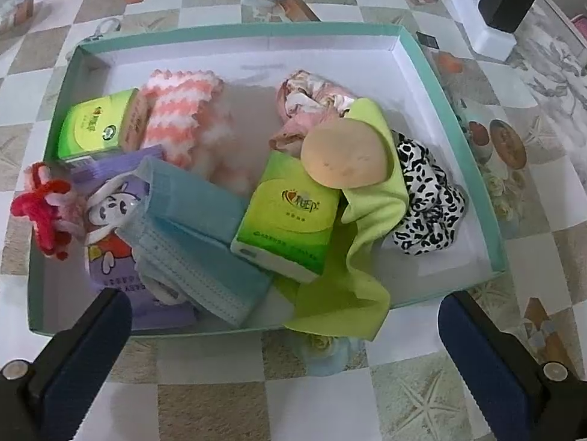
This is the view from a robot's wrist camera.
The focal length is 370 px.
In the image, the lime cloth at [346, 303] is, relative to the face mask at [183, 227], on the right.
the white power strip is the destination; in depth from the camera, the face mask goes farther
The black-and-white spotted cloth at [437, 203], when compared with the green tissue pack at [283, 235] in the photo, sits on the right.
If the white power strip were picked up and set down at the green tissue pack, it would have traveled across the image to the left.
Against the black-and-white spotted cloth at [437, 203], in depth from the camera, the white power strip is farther.
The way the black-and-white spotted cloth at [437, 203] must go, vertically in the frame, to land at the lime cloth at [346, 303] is down.
